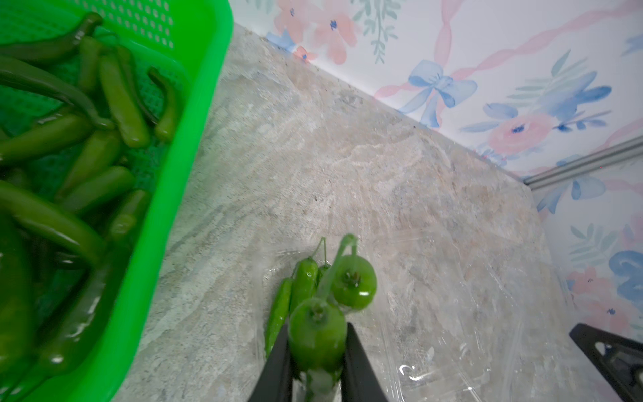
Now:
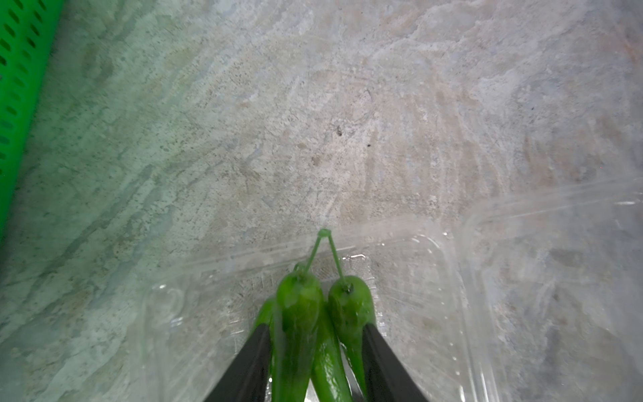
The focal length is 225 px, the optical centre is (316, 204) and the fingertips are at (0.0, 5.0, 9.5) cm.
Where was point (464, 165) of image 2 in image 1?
[372, 221]
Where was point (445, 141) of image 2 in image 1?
[364, 209]
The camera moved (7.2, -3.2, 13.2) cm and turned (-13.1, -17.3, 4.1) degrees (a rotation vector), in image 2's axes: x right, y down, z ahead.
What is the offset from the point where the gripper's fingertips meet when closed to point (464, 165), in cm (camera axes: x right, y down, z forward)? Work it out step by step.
In image 1: (372, 221)
Lens distortion: small
Corrected for the turn = (372, 221) rotated by (13.1, 17.3, -4.1) degrees = (453, 160)
Shift in x = 453 − 464 = -11 px
Pixels from centre = 453 − 316 = 137 px
Depth = (focal length × move right − pixels from centre × move ahead) ÷ shift = (225 × 7.2 − 137 × 13.2) ÷ (-11) = (1620 − 1808.4) ÷ (-11) = -188.4 ÷ (-11) = 17.1 cm
Right of the camera ≈ 11.3 cm
Down from the camera ≈ -2.8 cm
Offset = (right, down, depth) − fingertips = (11.3, -2.8, 17.1) − (0.0, 5.0, 9.5) = (11.3, -7.8, 7.6) cm
Would the fingertips close on that exact spot? no
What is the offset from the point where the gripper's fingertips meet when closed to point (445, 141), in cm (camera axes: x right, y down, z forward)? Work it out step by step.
In image 1: (364, 209)
Lens distortion: small
Corrected for the turn = (364, 209) rotated by (13.1, 17.3, -4.1) degrees = (443, 147)
Shift in y = 147 − 141 = 6 px, too small to triangulate
Estimated depth ≈ 17.0 cm
Right of the camera ≈ 9.8 cm
Down from the camera ≈ -4.5 cm
Offset = (right, down, depth) − fingertips = (9.8, -4.5, 17.0) − (0.0, 5.0, 9.5) = (9.8, -9.5, 7.5) cm
Would the fingertips close on that exact spot? no
